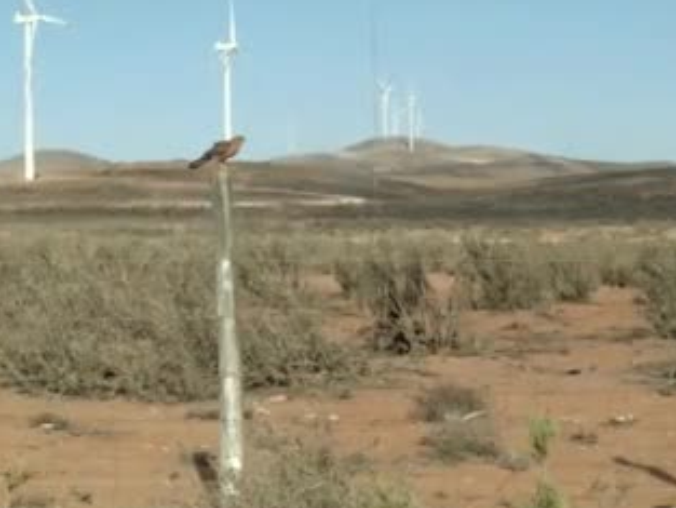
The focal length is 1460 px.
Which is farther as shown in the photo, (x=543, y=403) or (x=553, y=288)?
(x=553, y=288)

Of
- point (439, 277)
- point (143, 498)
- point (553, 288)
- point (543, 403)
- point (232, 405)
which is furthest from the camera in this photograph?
point (439, 277)

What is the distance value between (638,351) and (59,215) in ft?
197

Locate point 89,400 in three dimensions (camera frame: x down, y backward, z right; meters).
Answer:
(1.50, -14.83, -2.53)

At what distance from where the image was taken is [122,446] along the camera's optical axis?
12.1 meters

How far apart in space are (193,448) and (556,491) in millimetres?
5561

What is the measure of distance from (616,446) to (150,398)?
494cm

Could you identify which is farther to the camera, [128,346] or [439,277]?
[439,277]

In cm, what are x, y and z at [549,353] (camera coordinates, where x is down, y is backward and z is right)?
(126, -1876, 267)

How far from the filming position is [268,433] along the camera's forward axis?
26.3 ft

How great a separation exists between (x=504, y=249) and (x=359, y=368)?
35.2 feet

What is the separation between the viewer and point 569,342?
789 inches

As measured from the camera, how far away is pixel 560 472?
10.7 m

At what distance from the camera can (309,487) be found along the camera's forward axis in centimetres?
682

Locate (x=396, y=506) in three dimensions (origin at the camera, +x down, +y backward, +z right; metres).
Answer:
(1.16, -6.78, 0.27)

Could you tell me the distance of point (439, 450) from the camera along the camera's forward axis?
444 inches

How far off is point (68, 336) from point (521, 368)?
5265 millimetres

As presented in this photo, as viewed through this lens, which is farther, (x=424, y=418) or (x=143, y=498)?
(x=424, y=418)

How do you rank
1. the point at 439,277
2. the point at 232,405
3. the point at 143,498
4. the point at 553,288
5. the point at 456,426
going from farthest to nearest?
the point at 439,277 → the point at 553,288 → the point at 456,426 → the point at 143,498 → the point at 232,405

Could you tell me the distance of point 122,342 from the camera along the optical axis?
15.2m

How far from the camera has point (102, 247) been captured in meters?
24.9

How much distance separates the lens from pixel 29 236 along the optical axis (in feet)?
108

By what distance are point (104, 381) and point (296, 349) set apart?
79.7 inches
